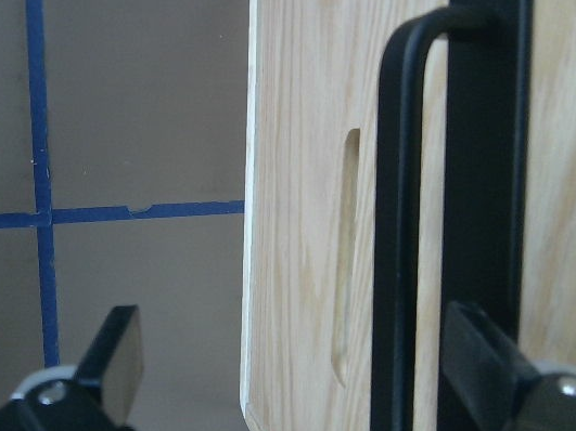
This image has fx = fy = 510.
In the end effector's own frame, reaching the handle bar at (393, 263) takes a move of 0.027 m right, 0.024 m up and 0.015 m back.
